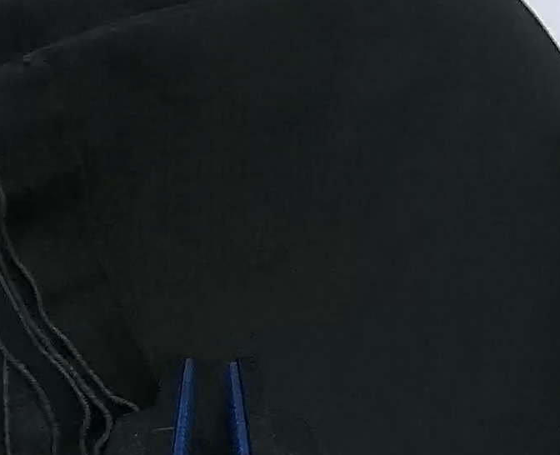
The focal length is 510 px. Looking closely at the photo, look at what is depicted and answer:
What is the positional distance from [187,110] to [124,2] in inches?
2.06

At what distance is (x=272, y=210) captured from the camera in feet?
0.530

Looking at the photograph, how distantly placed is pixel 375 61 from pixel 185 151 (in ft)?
0.297

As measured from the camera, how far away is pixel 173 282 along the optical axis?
14.3cm

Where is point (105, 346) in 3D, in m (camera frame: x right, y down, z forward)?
(-0.045, 0.031, 0.127)

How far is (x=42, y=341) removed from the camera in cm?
12.2

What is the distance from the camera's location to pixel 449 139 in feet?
0.662

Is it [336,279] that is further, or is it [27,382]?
[336,279]

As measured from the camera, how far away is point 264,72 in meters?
0.177

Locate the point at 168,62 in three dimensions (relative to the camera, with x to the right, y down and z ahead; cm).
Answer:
(-3.6, -5.5, 16.1)

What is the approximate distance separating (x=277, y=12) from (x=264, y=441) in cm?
15.5

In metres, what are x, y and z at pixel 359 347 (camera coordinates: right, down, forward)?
(0.025, 0.036, 0.154)

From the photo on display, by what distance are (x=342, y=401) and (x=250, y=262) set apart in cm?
4.9

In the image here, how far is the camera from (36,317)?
4.82 inches

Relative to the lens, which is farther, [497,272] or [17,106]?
[497,272]

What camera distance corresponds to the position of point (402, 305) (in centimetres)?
16.5

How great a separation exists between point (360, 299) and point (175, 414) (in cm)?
7.8

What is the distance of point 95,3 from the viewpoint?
0.164 metres

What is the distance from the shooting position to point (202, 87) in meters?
0.165

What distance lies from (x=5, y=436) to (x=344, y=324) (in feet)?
0.335
